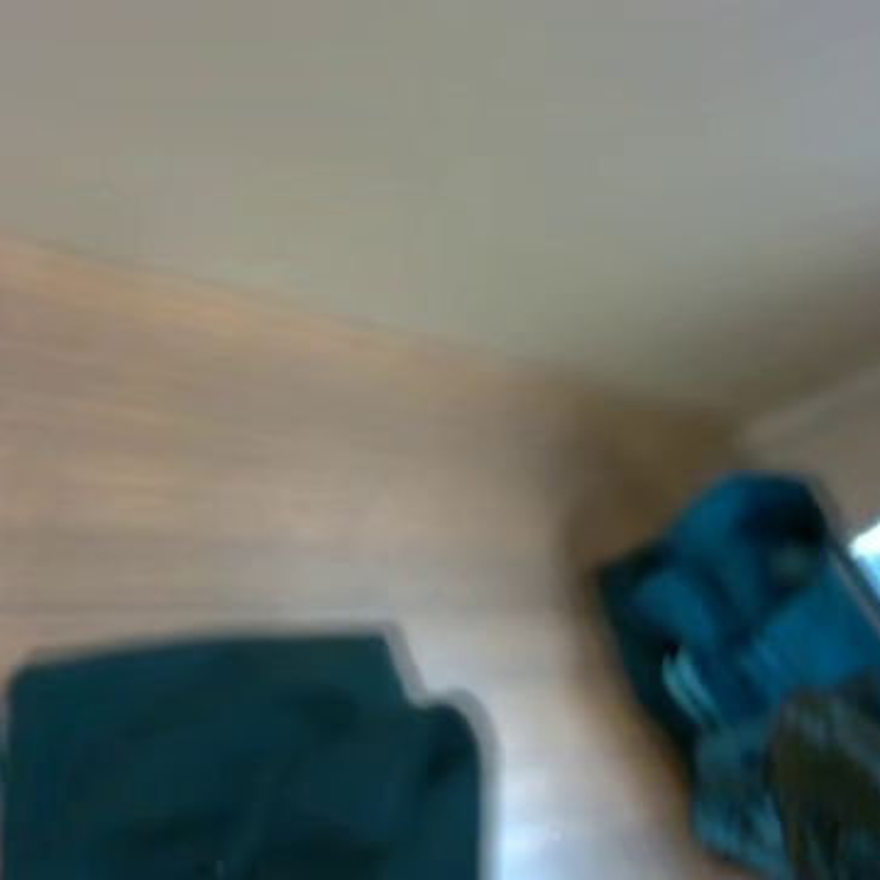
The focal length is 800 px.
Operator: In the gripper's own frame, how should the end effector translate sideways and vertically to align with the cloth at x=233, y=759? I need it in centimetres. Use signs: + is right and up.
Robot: (-7.6, -23.5)
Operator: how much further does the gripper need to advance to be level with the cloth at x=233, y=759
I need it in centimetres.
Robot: 20.6
